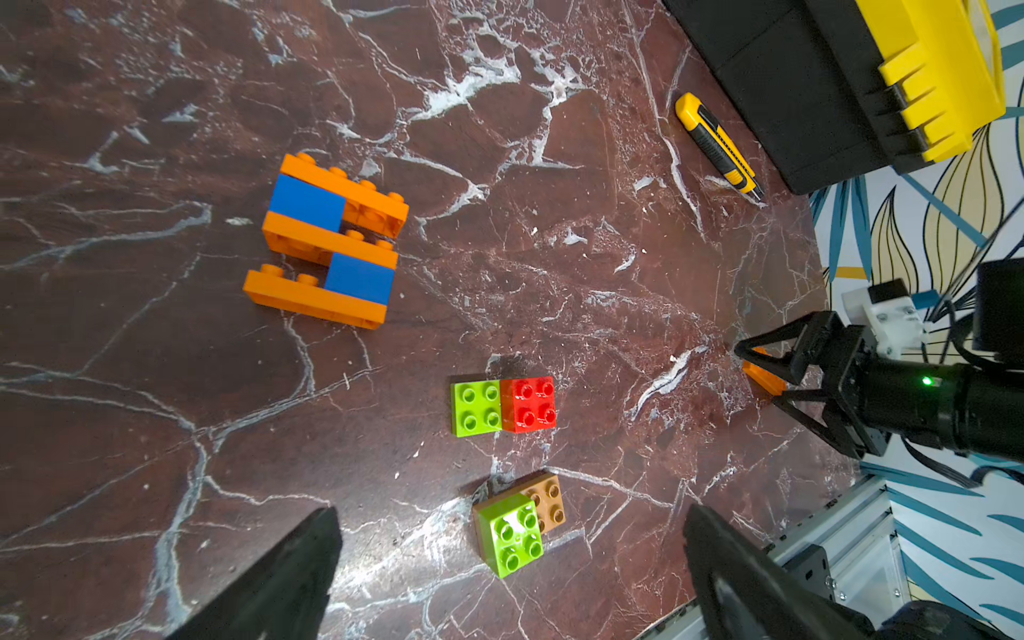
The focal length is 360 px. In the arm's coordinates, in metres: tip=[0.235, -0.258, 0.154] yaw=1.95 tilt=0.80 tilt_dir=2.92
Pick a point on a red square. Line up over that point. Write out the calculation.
Red square: pixel (529, 403)
Going straight down, the gripper lands at: (392, 444)
Offset right in the image: about 0.080 m
Offset up in the image: about 0.022 m
Image right, in the arm's axes = (cos(yaw), sin(yaw)) = (cos(1.95), sin(1.95)) = (-0.370, 0.929)
Image up, in the arm's axes = (-sin(yaw), cos(yaw)) = (-0.929, -0.370)
Move = offset right * image right + offset up * image up = 0.080 * (-0.370, 0.929) + 0.022 * (-0.929, -0.370) = (-0.050, 0.066) m
Goal = tip + move = (0.235, -0.258) + (-0.050, 0.066) = (0.185, -0.192) m
Distance to move = sqrt((-0.050)^2 + 0.066^2) = 0.083 m
Already lined up (within 0.02 m)? 0.083 >= 0.02, so no
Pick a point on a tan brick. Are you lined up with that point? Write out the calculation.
Tan brick: pixel (548, 502)
Going straight down, the gripper lands at: (392, 444)
Offset right in the image: about 0.107 m
Offset up in the image: about -0.043 m
Image right, in the arm's axes = (cos(yaw), sin(yaw)) = (cos(1.95), sin(1.95)) = (-0.370, 0.929)
Image up, in the arm's axes = (-sin(yaw), cos(yaw)) = (-0.929, -0.370)
Move = offset right * image right + offset up * image up = 0.107 * (-0.370, 0.929) + (-0.043) * (-0.929, -0.370) = (0.000, 0.115) m
Goal = tip + move = (0.235, -0.258) + (0.000, 0.115) = (0.235, -0.143) m
Distance to move = sqrt(0.000^2 + 0.115^2) = 0.115 m
Lined up (within 0.02 m)? 0.115 >= 0.02, so no
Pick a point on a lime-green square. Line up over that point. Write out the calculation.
Lime-green square: pixel (478, 407)
Going straight down, the gripper lands at: (392, 444)
Offset right in the image: about 0.052 m
Offset up in the image: about 0.020 m
Image right, in the arm's axes = (cos(yaw), sin(yaw)) = (cos(1.95), sin(1.95)) = (-0.370, 0.929)
Image up, in the arm's axes = (-sin(yaw), cos(yaw)) = (-0.929, -0.370)
Move = offset right * image right + offset up * image up = 0.052 * (-0.370, 0.929) + 0.020 * (-0.929, -0.370) = (-0.038, 0.041) m
Goal = tip + move = (0.235, -0.258) + (-0.038, 0.041) = (0.197, -0.217) m
Distance to move = sqrt((-0.038)^2 + 0.041^2) = 0.056 m
Already lined up (within 0.02 m)? 0.056 >= 0.02, so no
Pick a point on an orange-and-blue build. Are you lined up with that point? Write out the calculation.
Orange-and-blue build: pixel (327, 244)
Going straight down, the gripper lands at: (392, 444)
Offset right in the image: about -0.044 m
Offset up in the image: about 0.100 m
Image right, in the arm's axes = (cos(yaw), sin(yaw)) = (cos(1.95), sin(1.95)) = (-0.370, 0.929)
Image up, in the arm's axes = (-sin(yaw), cos(yaw)) = (-0.929, -0.370)
Move = offset right * image right + offset up * image up = -0.044 * (-0.370, 0.929) + 0.100 * (-0.929, -0.370) = (-0.077, -0.078) m
Goal = tip + move = (0.235, -0.258) + (-0.077, -0.078) = (0.158, -0.336) m
Distance to move = sqrt((-0.077)^2 + (-0.078)^2) = 0.110 m
Lined up (within 0.02 m)? 0.110 >= 0.02, so no
